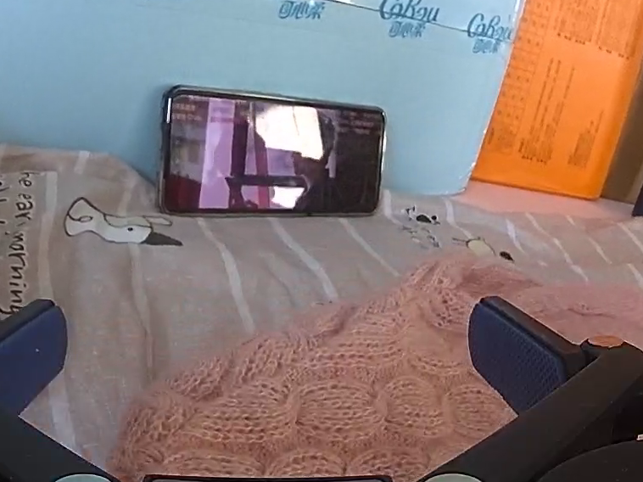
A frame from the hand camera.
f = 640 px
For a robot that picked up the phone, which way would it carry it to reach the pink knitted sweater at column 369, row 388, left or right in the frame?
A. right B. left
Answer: A
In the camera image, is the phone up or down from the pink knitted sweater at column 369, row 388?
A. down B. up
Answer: B
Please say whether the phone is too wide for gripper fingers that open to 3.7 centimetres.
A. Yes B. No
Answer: A
